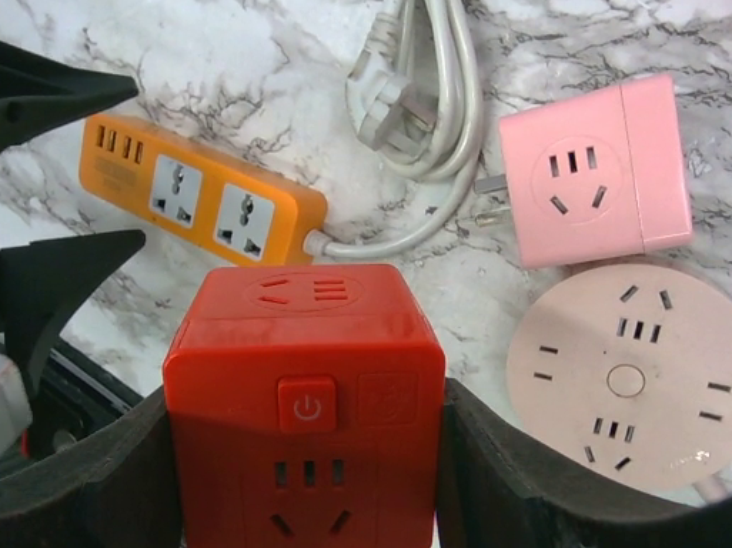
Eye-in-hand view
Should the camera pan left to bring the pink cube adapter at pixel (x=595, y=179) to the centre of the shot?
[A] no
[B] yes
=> [A] no
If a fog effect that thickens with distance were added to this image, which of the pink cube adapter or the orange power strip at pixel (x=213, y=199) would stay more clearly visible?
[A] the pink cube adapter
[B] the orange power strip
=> [A] the pink cube adapter
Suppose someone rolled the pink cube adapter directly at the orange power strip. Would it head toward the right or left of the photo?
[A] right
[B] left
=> [B] left
